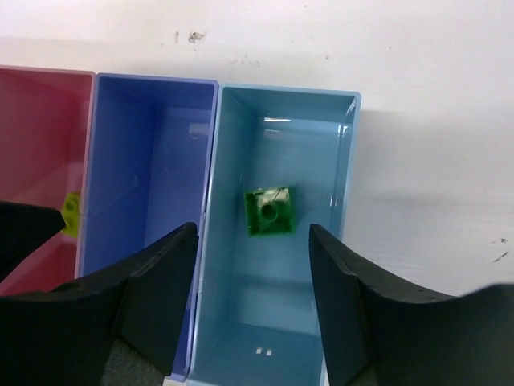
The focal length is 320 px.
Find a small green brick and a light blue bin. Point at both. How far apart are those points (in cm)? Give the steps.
Small green brick: at (268, 207), depth: about 21.5 cm
Light blue bin: at (281, 137), depth: about 23.2 cm
Gap across the image: about 5.1 cm
Depth gap = 23.2 - 21.5 = 1.7 cm
Total distance = sqrt(gap across the image^2 + depth gap^2) = sqrt(5.1^2 + 1.7^2) = 5.4 cm
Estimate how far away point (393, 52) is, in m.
0.221
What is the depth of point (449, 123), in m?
0.216
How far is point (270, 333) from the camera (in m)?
0.231
